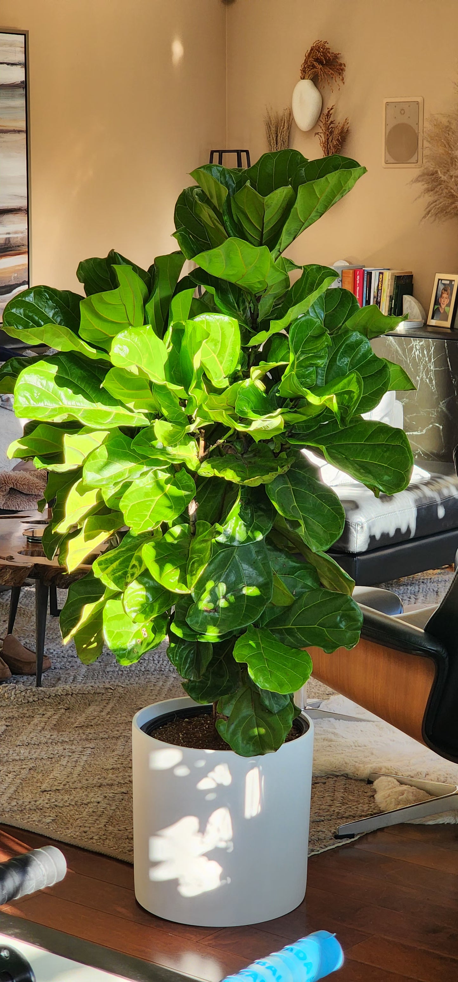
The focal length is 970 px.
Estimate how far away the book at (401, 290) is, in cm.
557.4
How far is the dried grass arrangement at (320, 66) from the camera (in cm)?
573.0
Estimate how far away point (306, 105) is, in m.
5.793
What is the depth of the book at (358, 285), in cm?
553.1
